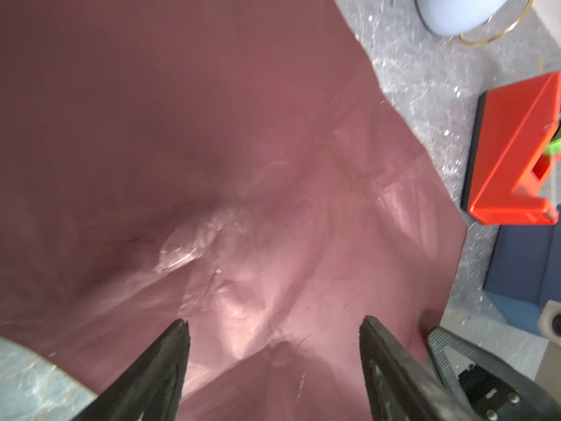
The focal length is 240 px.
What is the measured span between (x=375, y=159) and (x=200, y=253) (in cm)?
16.4

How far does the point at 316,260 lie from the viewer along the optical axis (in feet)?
0.591

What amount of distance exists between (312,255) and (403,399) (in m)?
0.115

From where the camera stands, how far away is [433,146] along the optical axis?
0.835 feet

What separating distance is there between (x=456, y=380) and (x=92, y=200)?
29.8cm

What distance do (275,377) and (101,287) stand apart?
12.3 centimetres

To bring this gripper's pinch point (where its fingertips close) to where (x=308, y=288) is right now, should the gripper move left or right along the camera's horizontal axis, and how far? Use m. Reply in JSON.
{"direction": "right", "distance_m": 0.023}

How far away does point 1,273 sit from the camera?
9.8 centimetres

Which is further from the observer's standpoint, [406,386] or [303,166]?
[303,166]

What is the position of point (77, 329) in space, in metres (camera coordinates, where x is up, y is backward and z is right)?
(-0.053, -0.112, -0.097)

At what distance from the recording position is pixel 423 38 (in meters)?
0.239

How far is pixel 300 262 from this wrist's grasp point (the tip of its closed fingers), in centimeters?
8.0

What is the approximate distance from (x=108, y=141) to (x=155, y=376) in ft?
0.332

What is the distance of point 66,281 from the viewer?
4.27 inches

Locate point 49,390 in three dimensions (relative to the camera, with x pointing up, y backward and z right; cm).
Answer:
(-7.7, -10.8, -10.5)

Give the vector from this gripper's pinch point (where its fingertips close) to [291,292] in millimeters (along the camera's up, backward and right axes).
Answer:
(-8, -74, 10)

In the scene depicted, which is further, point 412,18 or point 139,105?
point 412,18

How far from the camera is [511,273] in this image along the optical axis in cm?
31.1

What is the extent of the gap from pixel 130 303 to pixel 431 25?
0.338m

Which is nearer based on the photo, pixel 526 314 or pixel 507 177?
pixel 507 177

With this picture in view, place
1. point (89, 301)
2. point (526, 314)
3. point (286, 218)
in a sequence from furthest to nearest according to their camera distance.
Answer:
point (526, 314)
point (286, 218)
point (89, 301)

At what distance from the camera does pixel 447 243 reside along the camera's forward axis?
0.903 feet

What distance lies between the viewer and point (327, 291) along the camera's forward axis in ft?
0.613

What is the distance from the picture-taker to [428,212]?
254mm

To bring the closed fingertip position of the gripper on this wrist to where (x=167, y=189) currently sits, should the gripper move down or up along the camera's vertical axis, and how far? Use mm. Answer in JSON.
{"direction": "up", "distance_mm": 58}

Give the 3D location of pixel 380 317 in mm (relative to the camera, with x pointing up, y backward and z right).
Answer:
(-90, -220, 91)

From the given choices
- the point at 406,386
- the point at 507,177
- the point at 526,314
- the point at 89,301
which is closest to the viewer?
the point at 406,386
